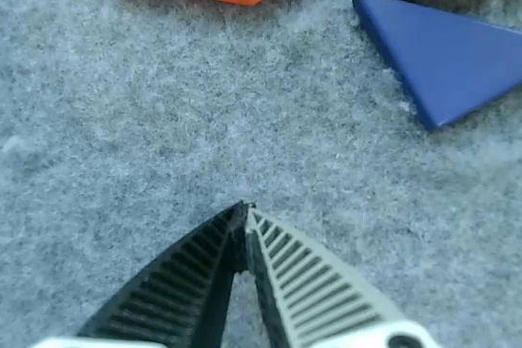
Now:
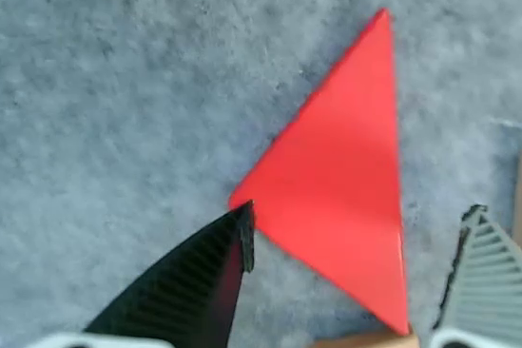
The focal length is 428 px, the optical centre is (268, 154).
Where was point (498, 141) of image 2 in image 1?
out of view
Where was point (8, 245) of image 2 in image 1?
out of view
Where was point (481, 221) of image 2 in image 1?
on the gripper
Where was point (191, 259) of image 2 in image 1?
on the gripper
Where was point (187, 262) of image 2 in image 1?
on the gripper
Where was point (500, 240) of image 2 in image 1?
on the gripper
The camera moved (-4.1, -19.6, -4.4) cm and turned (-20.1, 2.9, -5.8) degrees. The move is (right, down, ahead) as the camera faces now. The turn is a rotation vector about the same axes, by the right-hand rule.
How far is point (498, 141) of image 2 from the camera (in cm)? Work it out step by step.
Same point in image 1: out of view, so can't triangulate
Depth by eye: about 11.9 cm
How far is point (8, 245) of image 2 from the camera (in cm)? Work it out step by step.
Same point in image 1: out of view, so can't triangulate
Depth by eye: about 13.3 cm
